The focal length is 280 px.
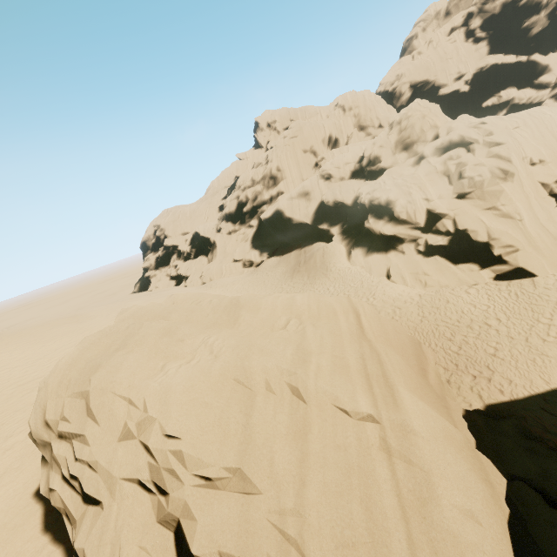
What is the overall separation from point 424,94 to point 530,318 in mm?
63423

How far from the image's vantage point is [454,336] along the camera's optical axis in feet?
41.8

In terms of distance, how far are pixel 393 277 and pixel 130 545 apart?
61.4ft

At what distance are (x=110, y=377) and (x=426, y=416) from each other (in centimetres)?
576

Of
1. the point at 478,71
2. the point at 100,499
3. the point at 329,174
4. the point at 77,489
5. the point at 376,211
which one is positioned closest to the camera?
the point at 100,499

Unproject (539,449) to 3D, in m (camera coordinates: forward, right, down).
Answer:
(7.32, 6.86, 4.50)

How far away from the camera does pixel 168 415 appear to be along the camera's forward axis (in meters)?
4.50

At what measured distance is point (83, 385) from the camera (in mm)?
5332

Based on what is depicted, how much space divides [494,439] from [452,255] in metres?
12.8

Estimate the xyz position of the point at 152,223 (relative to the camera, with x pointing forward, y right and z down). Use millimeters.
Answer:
(62656, -28293, -12433)

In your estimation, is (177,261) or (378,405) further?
(177,261)

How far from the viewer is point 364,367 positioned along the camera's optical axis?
5.96 metres

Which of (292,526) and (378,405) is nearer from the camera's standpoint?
(292,526)

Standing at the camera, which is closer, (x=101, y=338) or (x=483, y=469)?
(x=483, y=469)

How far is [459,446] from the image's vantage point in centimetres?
450

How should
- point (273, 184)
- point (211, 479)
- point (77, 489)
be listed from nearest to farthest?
1. point (211, 479)
2. point (77, 489)
3. point (273, 184)

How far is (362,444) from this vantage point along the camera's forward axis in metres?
4.41

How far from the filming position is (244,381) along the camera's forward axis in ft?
17.4

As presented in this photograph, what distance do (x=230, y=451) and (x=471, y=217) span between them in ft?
64.1

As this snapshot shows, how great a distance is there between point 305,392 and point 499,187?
1941cm

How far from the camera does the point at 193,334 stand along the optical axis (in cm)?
655

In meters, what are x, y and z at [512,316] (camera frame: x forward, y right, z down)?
(12.48, 10.47, 1.70)

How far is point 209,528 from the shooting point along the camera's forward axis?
12.3 ft
